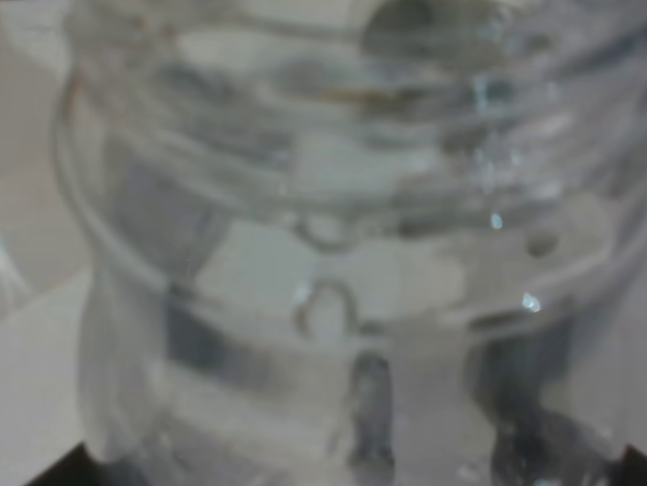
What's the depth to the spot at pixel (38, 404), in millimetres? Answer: 266 millimetres from the camera.
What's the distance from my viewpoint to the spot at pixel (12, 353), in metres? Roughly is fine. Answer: Roughly 0.24 metres.
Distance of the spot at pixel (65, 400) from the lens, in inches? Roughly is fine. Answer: Roughly 11 inches.
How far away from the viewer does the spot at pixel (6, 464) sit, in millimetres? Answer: I'd estimate 270 millimetres.
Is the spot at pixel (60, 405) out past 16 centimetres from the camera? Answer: Yes.
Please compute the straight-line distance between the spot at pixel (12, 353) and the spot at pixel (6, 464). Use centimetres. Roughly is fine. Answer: Looks like 6 centimetres.
